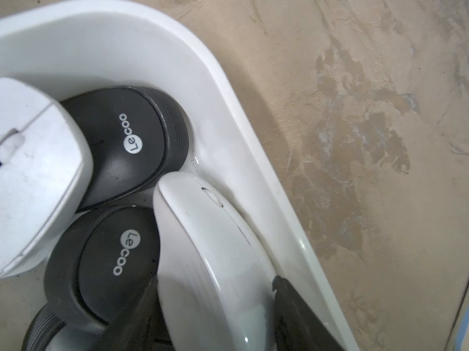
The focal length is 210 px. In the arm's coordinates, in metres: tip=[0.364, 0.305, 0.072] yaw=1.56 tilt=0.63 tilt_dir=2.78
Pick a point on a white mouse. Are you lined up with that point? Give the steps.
White mouse: at (8, 170)
Spot straight below the gripper: (218, 292)
Error right in the picture ~ -0.088 m
Error up in the picture ~ 0.048 m
Picture right, in the arm's axes = (cos(yaw), sin(yaw)) = (cos(1.56), sin(1.56)) = (0.011, 1.000)
Picture up, in the arm's axes = (-sin(yaw), cos(yaw)) = (-1.000, 0.011)
Move = error right * picture right + error up * picture up = -0.088 * (0.011, 1.000) + 0.048 * (-1.000, 0.011) = (-0.049, -0.087) m
Target = tip + move = (0.364, 0.305) + (-0.049, -0.087) = (0.315, 0.218) m
Length of the move = sqrt((-0.049)**2 + (-0.087)**2) = 0.100 m
Lined up (within 0.02 m)? 0.100 >= 0.02, so no
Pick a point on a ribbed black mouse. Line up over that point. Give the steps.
Ribbed black mouse: at (129, 119)
Spot straight below the gripper: (218, 292)
Error right in the picture ~ -0.045 m
Error up in the picture ~ 0.079 m
Picture right, in the arm's axes = (cos(yaw), sin(yaw)) = (cos(1.56), sin(1.56)) = (0.011, 1.000)
Picture up, in the arm's axes = (-sin(yaw), cos(yaw)) = (-1.000, 0.011)
Move = error right * picture right + error up * picture up = -0.045 * (0.011, 1.000) + 0.079 * (-1.000, 0.011) = (-0.079, -0.044) m
Target = tip + move = (0.364, 0.305) + (-0.079, -0.044) = (0.285, 0.261) m
Length of the move = sqrt((-0.079)**2 + (-0.044)**2) = 0.090 m
Already lined up (within 0.02 m)? 0.090 >= 0.02, so no
